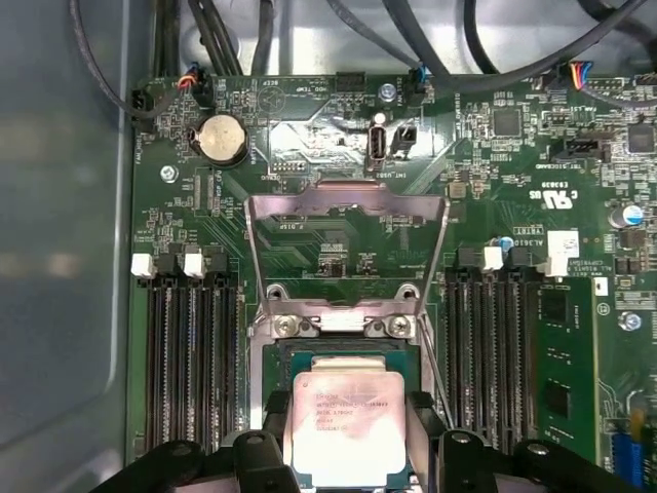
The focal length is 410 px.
Could you work out the distance between the coin battery at <221, 137> and the cpu at <348, 425>?
(a) 0.053 metres (b) 0.127 metres (c) 0.082 metres (d) 0.035 metres
Answer: b
Camera distance of the cpu at <348, 425>?
(a) 0.095 metres (b) 0.058 metres (c) 0.157 metres
Answer: c
Compute the depth of the coin battery at <221, 137> in camera coordinates.
(a) 0.099 metres (b) 0.058 metres (c) 0.170 metres (d) 0.034 metres
Answer: c
For the log: distance between pixel <591, 337> and pixel <640, 477>?
(a) 0.040 metres (b) 0.023 metres (c) 0.067 metres
Answer: c
